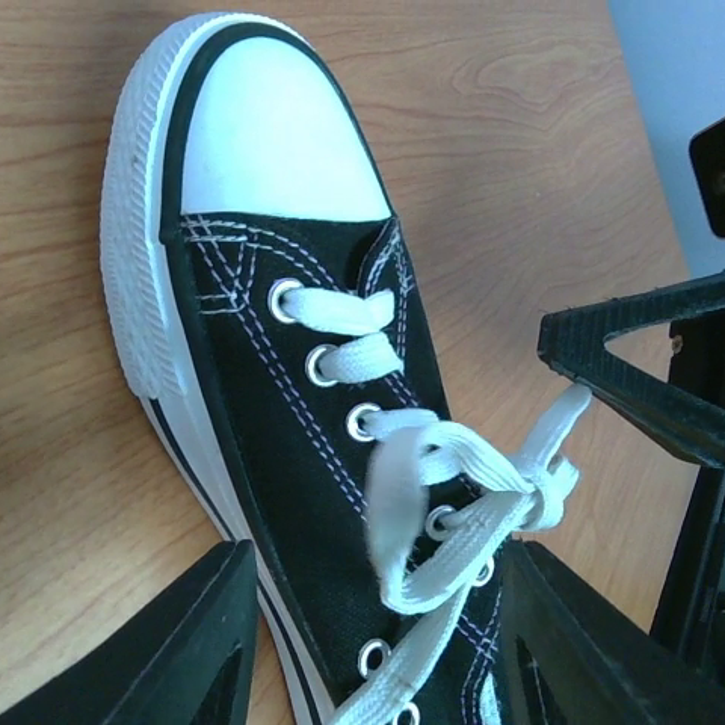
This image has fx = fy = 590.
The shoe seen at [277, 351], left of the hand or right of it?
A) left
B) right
A) left

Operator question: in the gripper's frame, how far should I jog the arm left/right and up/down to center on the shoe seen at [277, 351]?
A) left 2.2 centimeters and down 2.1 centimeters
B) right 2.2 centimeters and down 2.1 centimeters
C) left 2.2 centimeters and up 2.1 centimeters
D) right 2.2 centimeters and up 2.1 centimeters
C) left 2.2 centimeters and up 2.1 centimeters

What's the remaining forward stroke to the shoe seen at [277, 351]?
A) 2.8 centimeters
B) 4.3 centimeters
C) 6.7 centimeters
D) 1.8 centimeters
B) 4.3 centimeters

